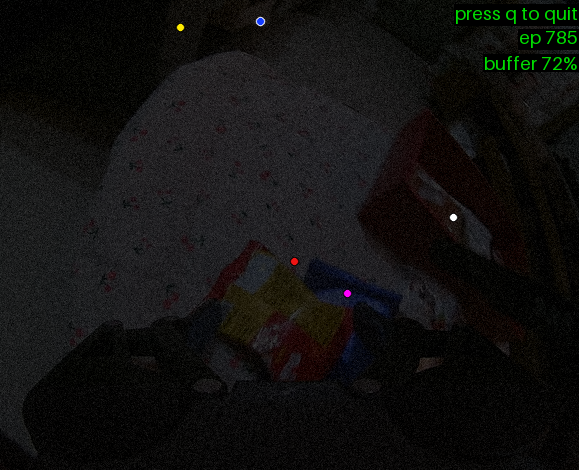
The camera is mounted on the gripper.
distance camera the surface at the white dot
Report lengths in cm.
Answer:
27.7
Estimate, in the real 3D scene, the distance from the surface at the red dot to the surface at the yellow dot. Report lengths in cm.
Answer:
33.5
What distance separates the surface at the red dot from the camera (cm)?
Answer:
21.0
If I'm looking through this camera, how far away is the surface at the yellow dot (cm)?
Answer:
24.9
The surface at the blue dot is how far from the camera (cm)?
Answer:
60.4
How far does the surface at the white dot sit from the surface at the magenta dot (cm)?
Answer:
18.4
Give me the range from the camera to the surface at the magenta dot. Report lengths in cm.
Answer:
19.5
